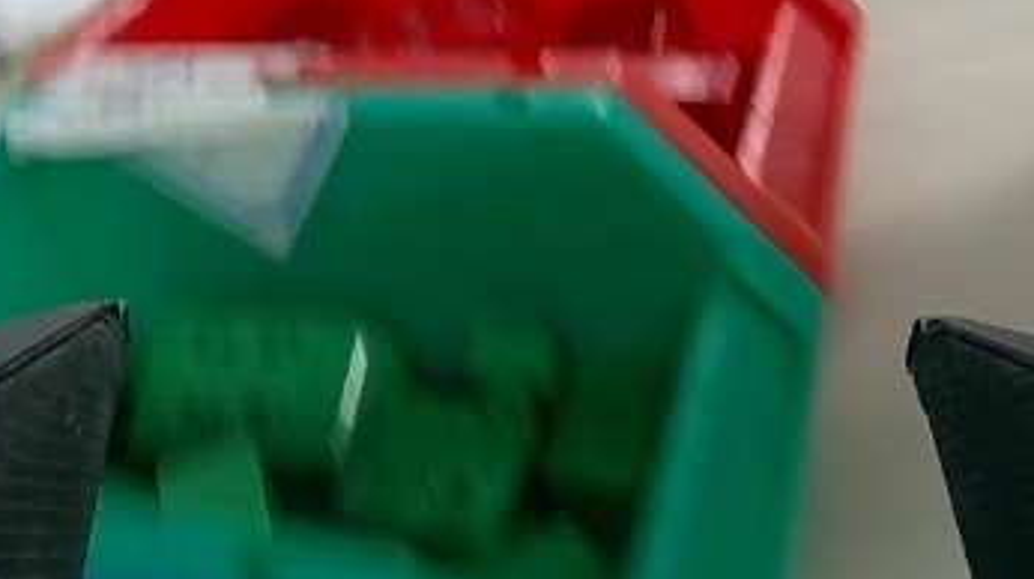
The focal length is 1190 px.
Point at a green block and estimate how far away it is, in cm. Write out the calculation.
Location: (291, 377)
Opposite edges: (260, 452), (272, 312)
Size in the image = sqrt((272 - 260)**2 + (452 - 312)**2) = 141 px
Actual size ~ 3.1 cm
Distance = focal length * actual size / size in the image = 1190 * 3.1 / 141 = 26.2 cm
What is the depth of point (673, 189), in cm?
22.0
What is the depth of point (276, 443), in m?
0.24
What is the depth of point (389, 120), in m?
0.23
